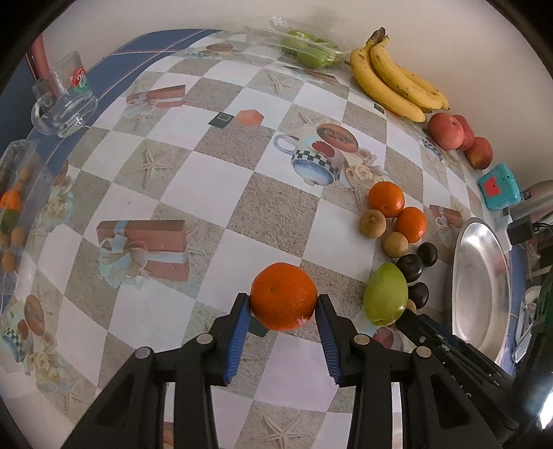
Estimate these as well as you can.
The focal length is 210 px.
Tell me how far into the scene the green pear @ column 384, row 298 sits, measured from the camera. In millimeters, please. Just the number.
146
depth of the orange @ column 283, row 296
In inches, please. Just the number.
4.2
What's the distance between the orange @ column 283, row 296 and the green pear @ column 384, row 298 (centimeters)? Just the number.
8.9
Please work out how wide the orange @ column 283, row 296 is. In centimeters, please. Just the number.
3.6
